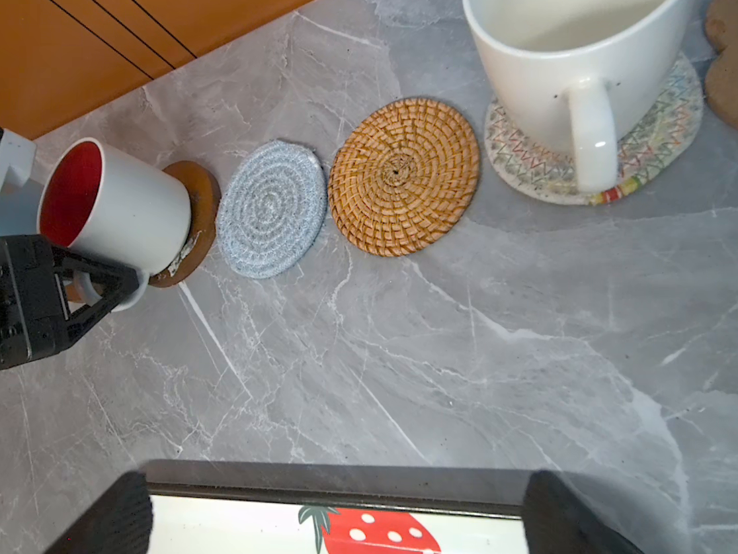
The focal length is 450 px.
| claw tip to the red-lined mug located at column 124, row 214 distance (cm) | 28.3 |
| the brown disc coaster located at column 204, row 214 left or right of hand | left |
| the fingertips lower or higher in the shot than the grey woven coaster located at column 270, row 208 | lower |
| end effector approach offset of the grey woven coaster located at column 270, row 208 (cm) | 25.8 |
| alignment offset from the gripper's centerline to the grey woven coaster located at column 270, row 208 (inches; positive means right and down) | [-2.1, 1.9] |
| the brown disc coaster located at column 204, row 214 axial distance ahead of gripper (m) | 0.281 |
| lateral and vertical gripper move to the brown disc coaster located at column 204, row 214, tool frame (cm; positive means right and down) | [-11.2, 6.2] |
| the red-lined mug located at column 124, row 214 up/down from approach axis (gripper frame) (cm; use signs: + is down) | 4.1 |
